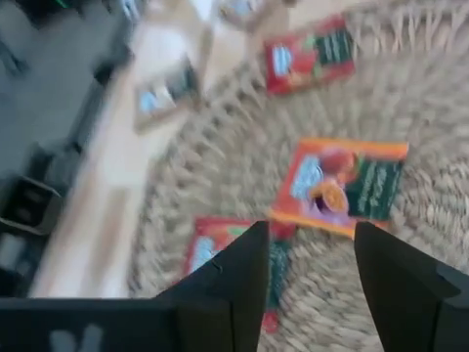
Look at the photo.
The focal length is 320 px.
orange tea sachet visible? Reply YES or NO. YES
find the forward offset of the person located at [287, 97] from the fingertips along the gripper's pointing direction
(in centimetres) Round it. not in this picture
